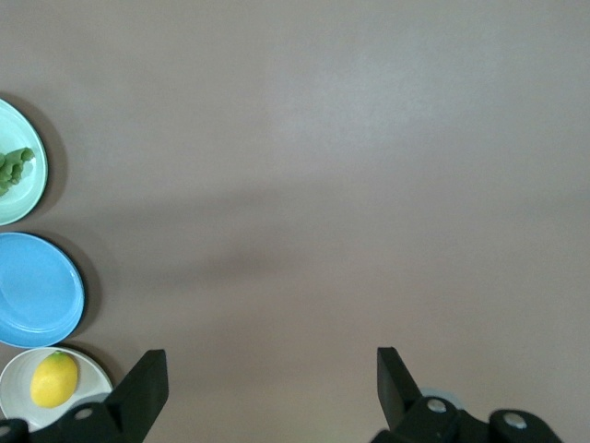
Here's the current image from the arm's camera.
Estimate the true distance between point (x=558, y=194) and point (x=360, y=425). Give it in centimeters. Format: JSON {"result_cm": 50.0}
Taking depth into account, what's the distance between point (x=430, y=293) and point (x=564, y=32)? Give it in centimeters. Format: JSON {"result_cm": 41.4}
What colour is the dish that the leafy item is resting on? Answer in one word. Green
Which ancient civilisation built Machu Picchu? The Inca
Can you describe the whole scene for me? Three round dishes line the left side of a plain greyish-beige surface, and some of them hold food-like items. Two dark gripper fingers reach in from the bottom edge, and the rest of the surface is mostly empty.
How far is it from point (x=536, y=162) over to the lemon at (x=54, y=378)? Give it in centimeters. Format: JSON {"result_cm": 82.2}
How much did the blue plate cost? I can't tell the blue plate's price from a photo.
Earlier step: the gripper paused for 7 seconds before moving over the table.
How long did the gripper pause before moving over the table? It paused for 7 seconds.
